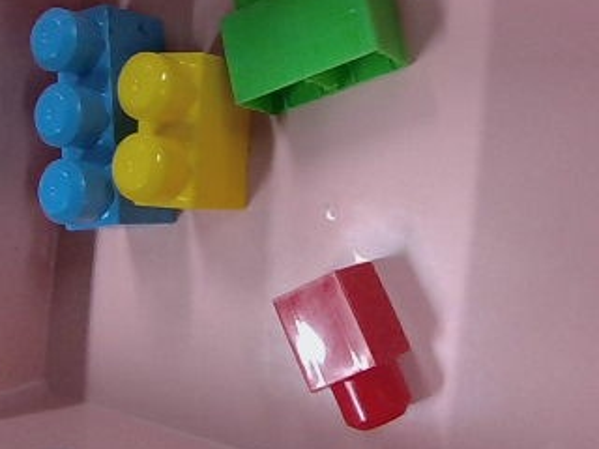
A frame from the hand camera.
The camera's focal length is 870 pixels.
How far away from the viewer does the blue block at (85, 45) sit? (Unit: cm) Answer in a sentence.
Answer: The range from the camera to the blue block at (85, 45) is 35.8 centimetres.
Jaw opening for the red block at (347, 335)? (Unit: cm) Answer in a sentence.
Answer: For the red block at (347, 335), the width is 4.0 centimetres.
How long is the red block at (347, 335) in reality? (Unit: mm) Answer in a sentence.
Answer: The estimated length of the red block at (347, 335) is 58 millimetres.
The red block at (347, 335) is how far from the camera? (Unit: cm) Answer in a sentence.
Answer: The range from the camera to the red block at (347, 335) is 31.8 centimetres.
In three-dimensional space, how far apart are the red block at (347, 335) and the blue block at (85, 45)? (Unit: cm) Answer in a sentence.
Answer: The real-world distance between the red block at (347, 335) and the blue block at (85, 45) is approximately 15.7 centimetres.
